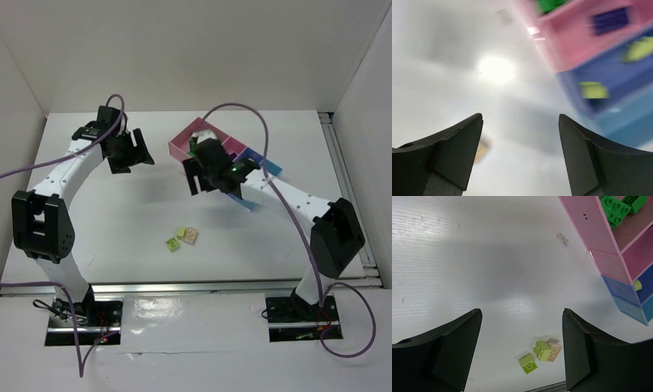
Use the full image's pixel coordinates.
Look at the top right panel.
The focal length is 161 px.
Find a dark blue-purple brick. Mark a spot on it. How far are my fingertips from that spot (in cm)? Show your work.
Where the fingertips would meet: pixel (519, 117), depth ≈ 14.9 cm
Dark blue-purple brick: pixel (610, 20), depth ≈ 26.8 cm
Forward = object depth − fingertip depth = 26.8 − 14.9 = 11.9 cm
Right of the fingertips ≈ 14.9 cm
Down from the fingertips ≈ -14.8 cm
Distance = √(forward² + right² + down²) = √(11.9² + 14.9² + (-14.8)²) = 24.1 cm
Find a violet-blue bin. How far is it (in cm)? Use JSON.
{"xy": [571, 81], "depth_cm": 25.3}
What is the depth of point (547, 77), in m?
0.28
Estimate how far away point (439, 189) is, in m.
0.08
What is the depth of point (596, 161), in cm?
6.9
